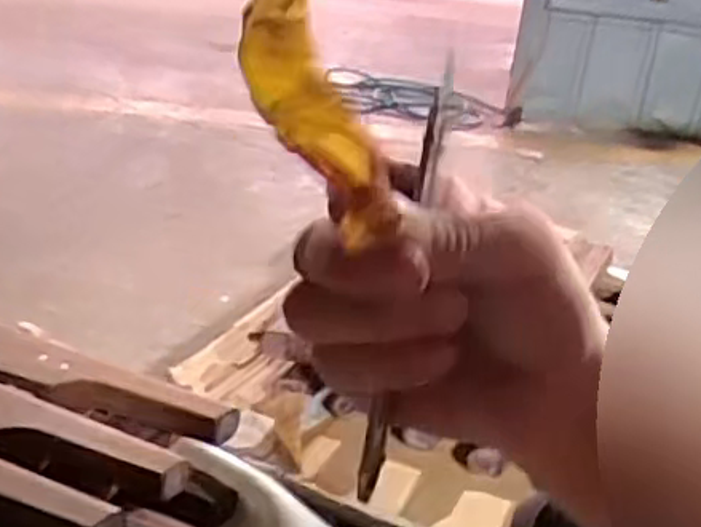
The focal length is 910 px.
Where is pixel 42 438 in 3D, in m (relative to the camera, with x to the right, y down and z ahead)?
(-0.315, 0.179, 0.940)

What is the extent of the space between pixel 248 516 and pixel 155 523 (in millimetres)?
95

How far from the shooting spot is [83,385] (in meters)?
1.036

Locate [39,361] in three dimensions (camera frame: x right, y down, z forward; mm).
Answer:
(-369, 116, 1088)

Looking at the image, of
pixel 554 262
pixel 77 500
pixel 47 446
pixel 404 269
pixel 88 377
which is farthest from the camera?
pixel 88 377

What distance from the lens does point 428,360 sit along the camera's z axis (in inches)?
10.77

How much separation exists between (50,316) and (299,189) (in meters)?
0.926

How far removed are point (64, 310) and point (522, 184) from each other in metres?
1.439

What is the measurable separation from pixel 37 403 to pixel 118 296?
3.105 feet

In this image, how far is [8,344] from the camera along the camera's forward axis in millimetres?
1136

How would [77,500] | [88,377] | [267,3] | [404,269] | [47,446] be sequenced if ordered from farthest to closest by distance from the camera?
[88,377] > [47,446] > [77,500] > [404,269] > [267,3]

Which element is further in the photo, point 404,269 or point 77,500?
point 77,500

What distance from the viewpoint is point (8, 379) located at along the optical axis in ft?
3.416

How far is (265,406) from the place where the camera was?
1.245m

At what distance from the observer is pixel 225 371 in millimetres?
1286

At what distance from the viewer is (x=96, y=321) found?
192.0cm

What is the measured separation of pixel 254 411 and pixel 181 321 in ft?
2.397

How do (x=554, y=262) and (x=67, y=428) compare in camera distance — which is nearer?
(x=554, y=262)

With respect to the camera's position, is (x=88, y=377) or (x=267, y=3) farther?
(x=88, y=377)

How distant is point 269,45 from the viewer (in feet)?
0.606

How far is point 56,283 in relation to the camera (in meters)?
1.912

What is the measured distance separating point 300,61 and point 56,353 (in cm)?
98.7

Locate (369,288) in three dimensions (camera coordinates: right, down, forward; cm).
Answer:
(0.5, 0.7, 25.1)
